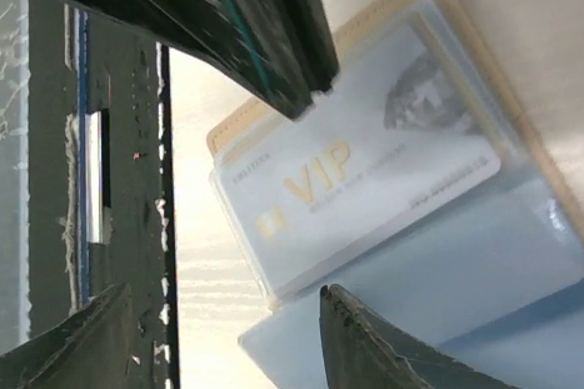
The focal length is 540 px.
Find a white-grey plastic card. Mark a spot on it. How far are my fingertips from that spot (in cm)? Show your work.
Where the fingertips would meet: at (224, 294), depth ≈ 15.0 cm
White-grey plastic card: at (365, 169), depth ≈ 17.2 cm
Ahead = object depth - fingertip depth = 17.2 - 15.0 = 2.2 cm
Right of the fingertips ≈ 4.5 cm
Down from the fingertips ≈ -3.7 cm
Total distance = √(ahead² + right² + down²) = √(2.2² + 4.5² + (-3.7)²) = 6.2 cm
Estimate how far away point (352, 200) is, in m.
0.175
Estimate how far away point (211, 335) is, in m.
0.224
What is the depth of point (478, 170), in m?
0.151
